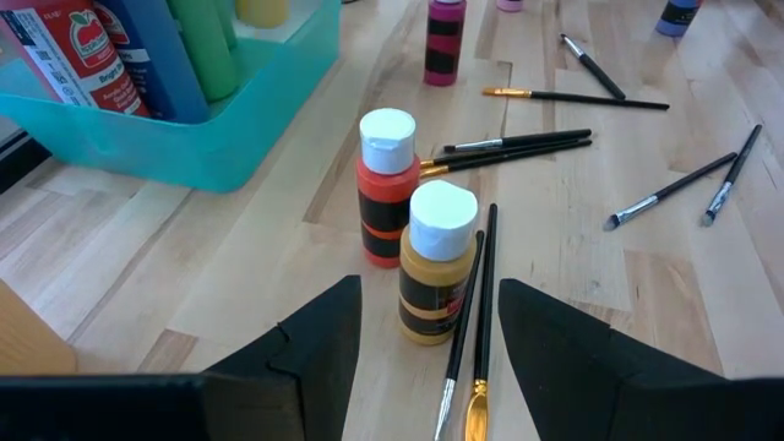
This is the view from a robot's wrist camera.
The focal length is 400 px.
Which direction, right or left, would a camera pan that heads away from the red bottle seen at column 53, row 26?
right
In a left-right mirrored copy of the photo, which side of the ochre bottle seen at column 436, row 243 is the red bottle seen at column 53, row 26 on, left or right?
right
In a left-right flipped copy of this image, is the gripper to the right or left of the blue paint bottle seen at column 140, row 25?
left
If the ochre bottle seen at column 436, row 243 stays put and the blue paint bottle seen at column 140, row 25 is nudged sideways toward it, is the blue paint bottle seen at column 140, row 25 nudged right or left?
right
